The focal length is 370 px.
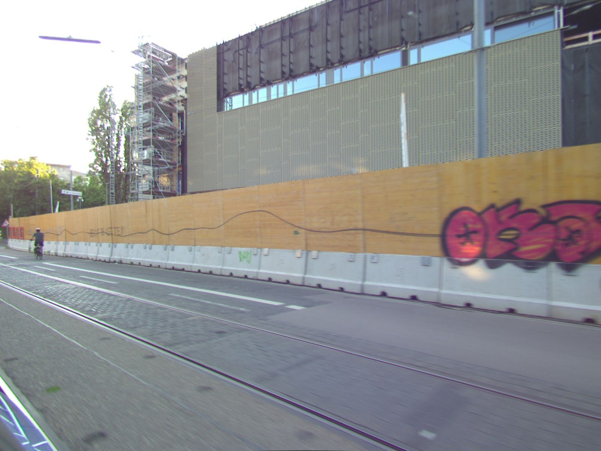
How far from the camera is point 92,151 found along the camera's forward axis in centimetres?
5725

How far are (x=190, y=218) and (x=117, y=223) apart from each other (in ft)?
22.9

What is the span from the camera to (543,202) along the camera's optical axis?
22.2ft

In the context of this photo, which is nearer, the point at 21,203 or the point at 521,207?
the point at 521,207

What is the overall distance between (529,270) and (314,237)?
5.38m

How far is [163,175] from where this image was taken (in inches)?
1617

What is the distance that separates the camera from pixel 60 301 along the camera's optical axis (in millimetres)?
8443

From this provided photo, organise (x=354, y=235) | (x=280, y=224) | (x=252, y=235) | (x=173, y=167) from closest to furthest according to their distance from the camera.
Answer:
(x=354, y=235) < (x=280, y=224) < (x=252, y=235) < (x=173, y=167)

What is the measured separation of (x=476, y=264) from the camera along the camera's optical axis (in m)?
7.63

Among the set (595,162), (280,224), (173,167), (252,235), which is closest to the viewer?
(595,162)

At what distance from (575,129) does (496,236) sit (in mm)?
18828

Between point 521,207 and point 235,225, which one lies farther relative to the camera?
point 235,225

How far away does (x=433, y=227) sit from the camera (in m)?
8.25

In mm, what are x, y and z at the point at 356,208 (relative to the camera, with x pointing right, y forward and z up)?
(1442, 9635, 416)

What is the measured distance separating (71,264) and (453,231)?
65.5ft

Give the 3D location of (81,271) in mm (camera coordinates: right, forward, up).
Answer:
(-9071, 15714, -1846)

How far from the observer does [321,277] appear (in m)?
10.3

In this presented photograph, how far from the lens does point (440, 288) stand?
8.09 m

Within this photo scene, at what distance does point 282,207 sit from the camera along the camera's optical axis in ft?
37.6

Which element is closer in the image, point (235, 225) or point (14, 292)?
point (14, 292)

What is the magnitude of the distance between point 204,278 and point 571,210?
10.7m

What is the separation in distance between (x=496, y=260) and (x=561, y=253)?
1.10 meters

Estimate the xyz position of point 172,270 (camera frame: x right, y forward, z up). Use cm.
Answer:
(-536, 1584, -182)
